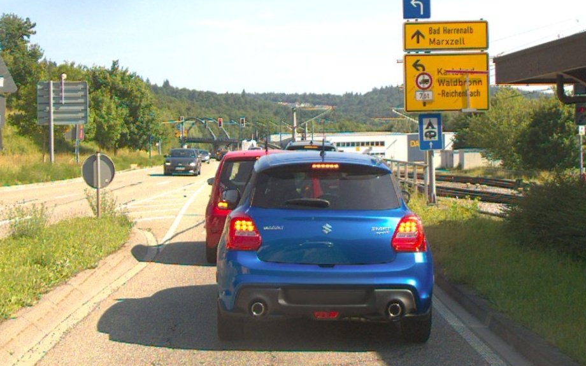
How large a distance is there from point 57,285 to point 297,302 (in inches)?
133

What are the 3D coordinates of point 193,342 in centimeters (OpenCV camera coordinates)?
(-80, 121, 822)

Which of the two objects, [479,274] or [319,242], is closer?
[319,242]

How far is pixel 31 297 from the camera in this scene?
925 centimetres

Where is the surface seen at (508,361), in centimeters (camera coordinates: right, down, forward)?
(157, 124, 764)

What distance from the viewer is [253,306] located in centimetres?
793

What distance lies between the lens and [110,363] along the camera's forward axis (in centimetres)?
744

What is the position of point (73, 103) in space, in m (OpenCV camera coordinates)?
(-13.45, -4.65, 62.49)

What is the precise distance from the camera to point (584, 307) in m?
8.74

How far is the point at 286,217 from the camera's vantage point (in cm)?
797

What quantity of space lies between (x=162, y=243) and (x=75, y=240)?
2427 mm

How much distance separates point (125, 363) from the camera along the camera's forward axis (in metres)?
7.50

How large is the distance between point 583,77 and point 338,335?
8.91 meters

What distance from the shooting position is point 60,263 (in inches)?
452

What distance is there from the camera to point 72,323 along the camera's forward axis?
9086 millimetres

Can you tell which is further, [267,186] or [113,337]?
[113,337]

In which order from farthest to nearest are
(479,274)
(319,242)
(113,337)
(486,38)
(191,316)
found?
(486,38) → (479,274) → (191,316) → (113,337) → (319,242)

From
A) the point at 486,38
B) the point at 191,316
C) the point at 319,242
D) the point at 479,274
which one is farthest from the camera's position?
the point at 486,38

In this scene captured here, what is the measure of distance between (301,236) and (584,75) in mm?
9056

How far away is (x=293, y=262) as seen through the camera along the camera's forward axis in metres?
7.91

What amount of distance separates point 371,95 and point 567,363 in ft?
49.7

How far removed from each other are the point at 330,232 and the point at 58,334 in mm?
2540

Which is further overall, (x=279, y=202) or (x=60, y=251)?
(x=60, y=251)
